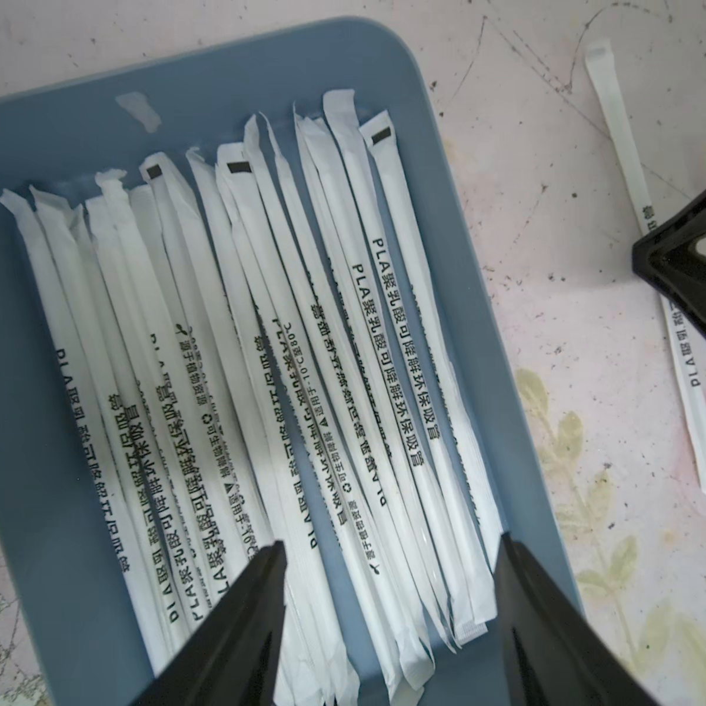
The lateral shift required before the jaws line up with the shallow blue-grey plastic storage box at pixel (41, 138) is 13.4cm left.
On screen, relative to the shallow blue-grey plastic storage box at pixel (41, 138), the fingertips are lower.
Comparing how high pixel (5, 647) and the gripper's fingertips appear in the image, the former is lower.
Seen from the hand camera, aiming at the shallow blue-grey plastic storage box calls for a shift up.
